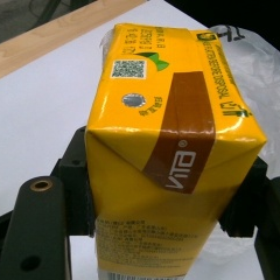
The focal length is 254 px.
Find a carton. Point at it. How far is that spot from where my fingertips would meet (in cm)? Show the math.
Where the fingertips would meet: pixel (147, 144), depth ≈ 11.2 cm
Carton: pixel (168, 152), depth ≈ 6.3 cm
Ahead = object depth - fingertip depth = 6.3 - 11.2 = -4.9 cm
Right of the fingertips ≈ 0.1 cm
Down from the fingertips ≈ 0.1 cm
Straight-line distance = √(ahead² + right² + down²) = √((-4.9)² + 0.1² + 0.1²) = 4.9 cm
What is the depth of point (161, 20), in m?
0.483
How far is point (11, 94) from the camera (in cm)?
31.8
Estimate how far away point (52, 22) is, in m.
0.441
